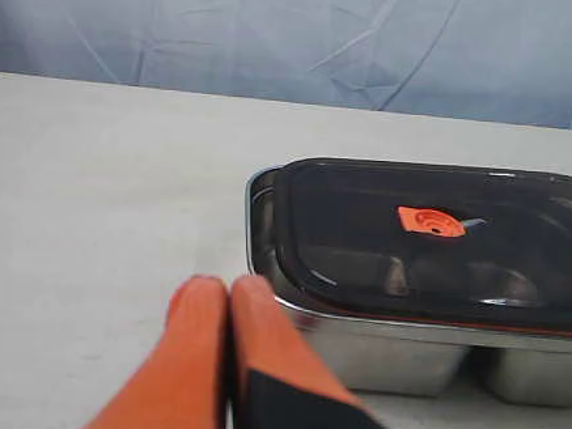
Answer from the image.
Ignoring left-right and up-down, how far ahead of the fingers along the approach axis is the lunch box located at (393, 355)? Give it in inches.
7 in
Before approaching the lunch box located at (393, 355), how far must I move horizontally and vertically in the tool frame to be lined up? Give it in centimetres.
Right 9 cm, down 15 cm
